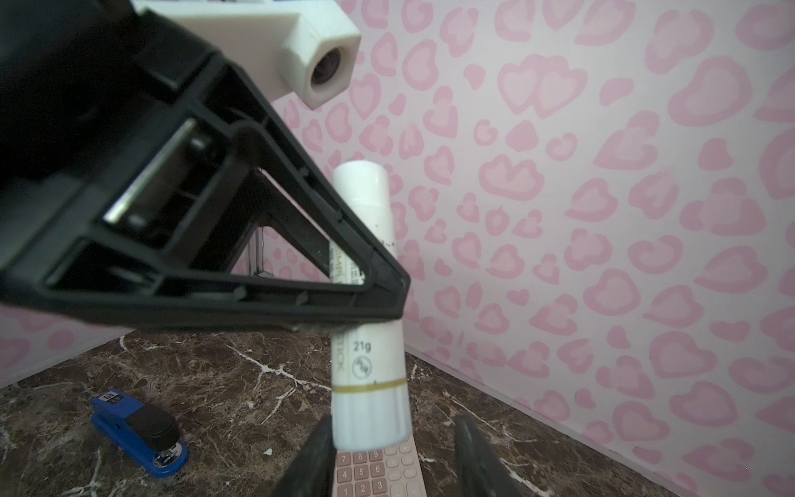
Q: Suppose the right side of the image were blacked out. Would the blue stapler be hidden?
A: no
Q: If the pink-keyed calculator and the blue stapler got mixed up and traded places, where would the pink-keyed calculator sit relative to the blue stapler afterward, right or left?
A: left
